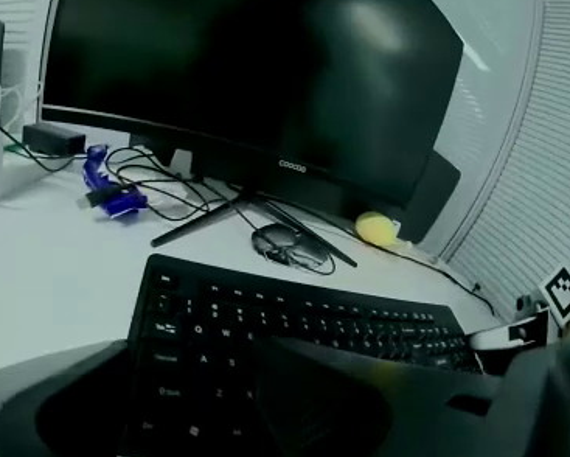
Of the monitor seen at (249,16) and the point at (123,41), the lower depth value goes to the point at (123,41).
The camera sees the point at (238,291) at a depth of 5.9 inches.
From the monitor seen at (249,16) to the point at (107,325) it is 13.4 inches.
The Euclidean distance from the point at (311,19) to the point at (123,41) measures 8.8 inches.
Measured in 3D, the distance from the point at (131,243) to the point at (177,247) is 2.0 inches.
The depth of the point at (131,243) is 7.9 inches.
